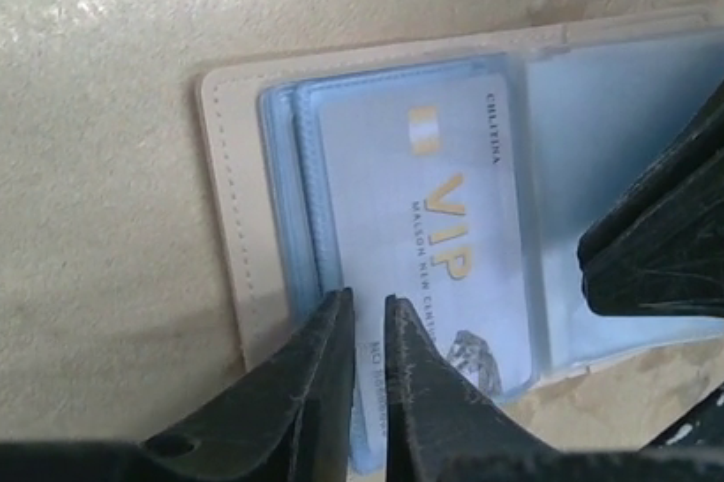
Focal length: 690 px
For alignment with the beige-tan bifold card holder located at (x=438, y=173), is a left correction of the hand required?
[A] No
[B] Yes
A
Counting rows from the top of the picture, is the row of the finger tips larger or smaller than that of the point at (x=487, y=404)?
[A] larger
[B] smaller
B
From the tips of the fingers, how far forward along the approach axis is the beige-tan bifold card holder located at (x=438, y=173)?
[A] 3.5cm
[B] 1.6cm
A
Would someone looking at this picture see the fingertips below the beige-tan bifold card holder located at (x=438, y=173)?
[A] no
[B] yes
B
